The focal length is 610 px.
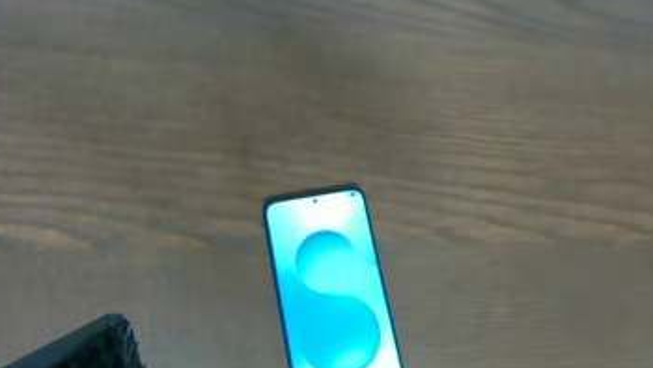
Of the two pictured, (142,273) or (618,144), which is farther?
(618,144)

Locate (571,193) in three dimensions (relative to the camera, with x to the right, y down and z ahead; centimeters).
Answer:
(21.3, 0.9, 50.4)

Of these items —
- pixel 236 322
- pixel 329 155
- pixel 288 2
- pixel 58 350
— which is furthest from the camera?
pixel 288 2

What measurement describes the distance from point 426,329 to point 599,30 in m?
0.347

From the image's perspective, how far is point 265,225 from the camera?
1.490 feet

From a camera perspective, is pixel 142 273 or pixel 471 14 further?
pixel 471 14

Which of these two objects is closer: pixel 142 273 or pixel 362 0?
pixel 142 273

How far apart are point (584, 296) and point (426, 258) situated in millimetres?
139

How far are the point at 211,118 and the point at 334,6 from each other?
147mm

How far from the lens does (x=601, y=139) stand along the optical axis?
20.71 inches

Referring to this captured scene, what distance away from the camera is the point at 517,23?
1.813 ft

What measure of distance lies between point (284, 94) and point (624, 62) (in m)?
0.337

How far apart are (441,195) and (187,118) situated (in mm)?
204

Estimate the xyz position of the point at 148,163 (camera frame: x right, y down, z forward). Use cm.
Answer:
(-12.4, -1.6, 46.0)

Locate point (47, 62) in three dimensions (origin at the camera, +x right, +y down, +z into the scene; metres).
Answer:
(-0.199, -0.089, 0.472)

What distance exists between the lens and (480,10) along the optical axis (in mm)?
550

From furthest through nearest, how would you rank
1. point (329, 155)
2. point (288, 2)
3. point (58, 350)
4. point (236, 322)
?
point (288, 2) → point (329, 155) → point (236, 322) → point (58, 350)

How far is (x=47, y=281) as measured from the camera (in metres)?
0.427

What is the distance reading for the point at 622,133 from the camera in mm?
532

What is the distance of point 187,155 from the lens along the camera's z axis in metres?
0.465

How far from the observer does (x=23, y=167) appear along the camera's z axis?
1.466 feet

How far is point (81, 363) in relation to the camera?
90 mm

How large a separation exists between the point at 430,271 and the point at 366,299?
57mm
